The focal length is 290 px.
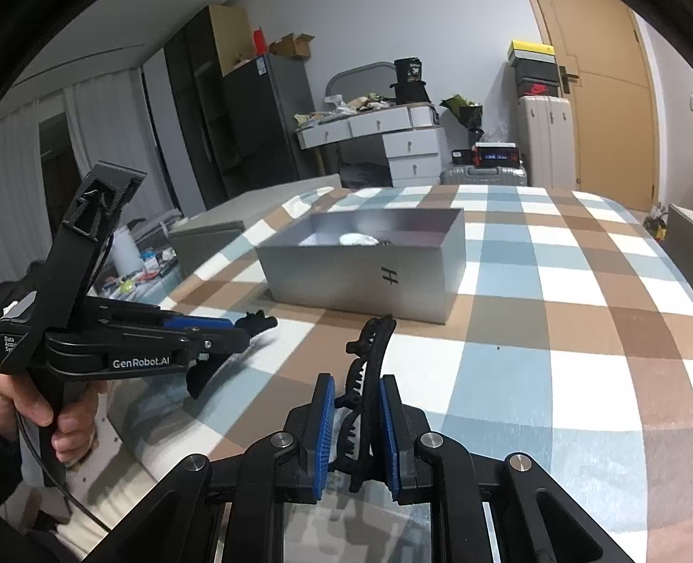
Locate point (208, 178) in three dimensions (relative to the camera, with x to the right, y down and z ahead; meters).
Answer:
(-1.363, -1.041, 2.543)

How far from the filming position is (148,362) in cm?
11.8

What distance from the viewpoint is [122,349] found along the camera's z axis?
105 millimetres

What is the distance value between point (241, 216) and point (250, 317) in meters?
0.412

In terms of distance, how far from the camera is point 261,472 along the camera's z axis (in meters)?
0.060

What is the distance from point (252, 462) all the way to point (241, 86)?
8.110 feet

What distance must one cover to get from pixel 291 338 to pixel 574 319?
0.236 meters

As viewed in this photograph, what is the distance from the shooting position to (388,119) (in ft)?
5.166

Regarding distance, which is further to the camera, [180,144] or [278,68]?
[180,144]

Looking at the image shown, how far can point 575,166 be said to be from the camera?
45.84 inches

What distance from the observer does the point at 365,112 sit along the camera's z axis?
1.653 m

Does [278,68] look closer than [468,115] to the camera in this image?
No

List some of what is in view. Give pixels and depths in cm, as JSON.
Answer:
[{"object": "box", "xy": [364, 275], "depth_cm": 22.9}]

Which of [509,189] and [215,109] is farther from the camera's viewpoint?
[215,109]

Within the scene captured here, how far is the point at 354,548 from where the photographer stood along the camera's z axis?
89 millimetres

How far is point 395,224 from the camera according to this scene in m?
0.298

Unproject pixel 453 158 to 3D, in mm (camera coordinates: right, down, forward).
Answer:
(588, -699, 1457)

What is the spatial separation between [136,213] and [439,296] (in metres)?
3.513
